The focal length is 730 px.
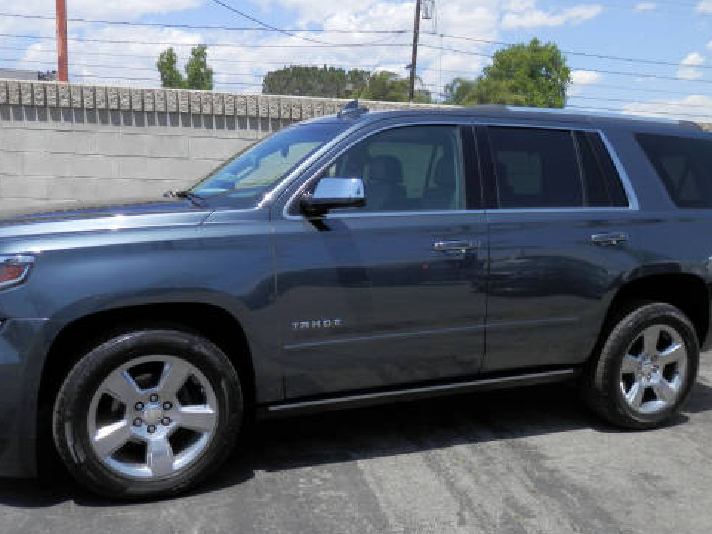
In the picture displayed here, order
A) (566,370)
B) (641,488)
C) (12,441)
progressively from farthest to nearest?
(566,370)
(641,488)
(12,441)

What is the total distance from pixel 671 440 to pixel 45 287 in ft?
11.9

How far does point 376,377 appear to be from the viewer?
377 cm

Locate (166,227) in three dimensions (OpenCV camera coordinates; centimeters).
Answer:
(-86, -18, 329)

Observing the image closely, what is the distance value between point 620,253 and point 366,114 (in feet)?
5.58

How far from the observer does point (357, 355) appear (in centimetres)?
366

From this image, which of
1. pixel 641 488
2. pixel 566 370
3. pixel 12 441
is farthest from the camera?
pixel 566 370

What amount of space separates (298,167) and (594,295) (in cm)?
187

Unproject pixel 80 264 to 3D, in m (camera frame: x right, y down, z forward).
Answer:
(-1.18, -0.01, 3.09)

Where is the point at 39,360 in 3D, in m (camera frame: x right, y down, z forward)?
(-1.35, 0.40, 3.07)

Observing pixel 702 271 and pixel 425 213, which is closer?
pixel 425 213

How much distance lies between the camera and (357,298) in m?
3.59

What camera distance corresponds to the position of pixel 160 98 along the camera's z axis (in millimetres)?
6856

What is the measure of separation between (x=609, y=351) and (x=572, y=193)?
97cm

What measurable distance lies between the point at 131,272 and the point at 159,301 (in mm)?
178

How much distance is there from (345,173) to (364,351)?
2.98 feet

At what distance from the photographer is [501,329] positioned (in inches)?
157

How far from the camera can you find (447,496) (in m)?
3.50

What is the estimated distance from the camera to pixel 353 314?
3596 mm

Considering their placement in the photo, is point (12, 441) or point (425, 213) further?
point (425, 213)

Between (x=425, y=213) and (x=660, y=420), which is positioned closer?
(x=425, y=213)

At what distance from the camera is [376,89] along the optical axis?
3777 centimetres

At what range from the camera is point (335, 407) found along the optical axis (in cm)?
372
